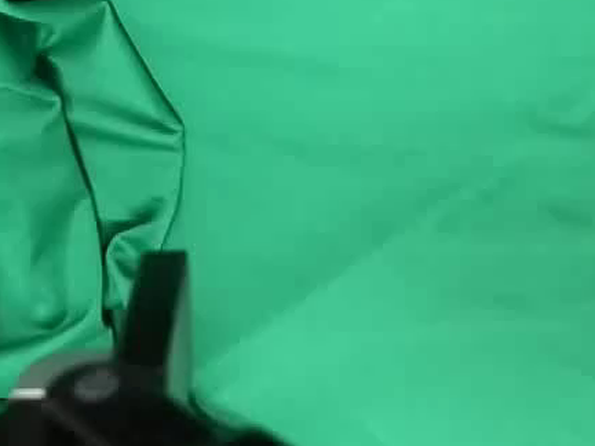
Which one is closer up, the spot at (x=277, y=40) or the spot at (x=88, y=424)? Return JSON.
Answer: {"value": "spot at (x=88, y=424)"}
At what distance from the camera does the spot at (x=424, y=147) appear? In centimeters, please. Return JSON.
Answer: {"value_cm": 54.7}
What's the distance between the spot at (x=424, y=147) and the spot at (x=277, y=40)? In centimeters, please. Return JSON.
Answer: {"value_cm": 9.9}
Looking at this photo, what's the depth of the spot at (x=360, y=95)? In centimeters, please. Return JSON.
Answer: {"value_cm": 53.6}
